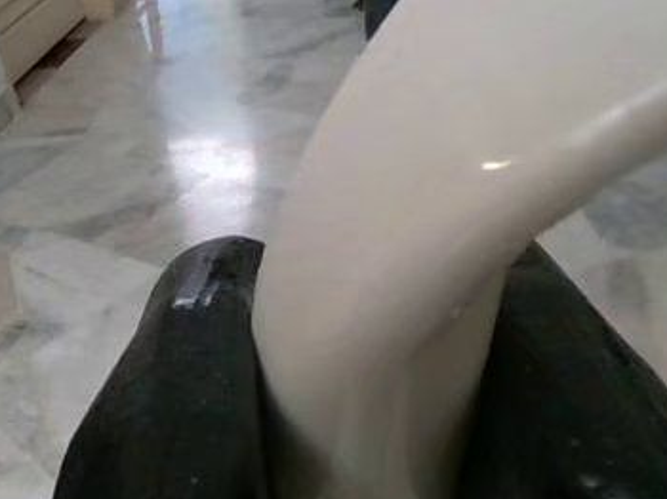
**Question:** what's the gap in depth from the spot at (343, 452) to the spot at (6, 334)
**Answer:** Approx. 1.207 metres.

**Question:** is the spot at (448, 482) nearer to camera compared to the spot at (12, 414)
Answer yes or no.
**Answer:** Yes.

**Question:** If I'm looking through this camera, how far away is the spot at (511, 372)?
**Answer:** Approx. 0.069 metres.

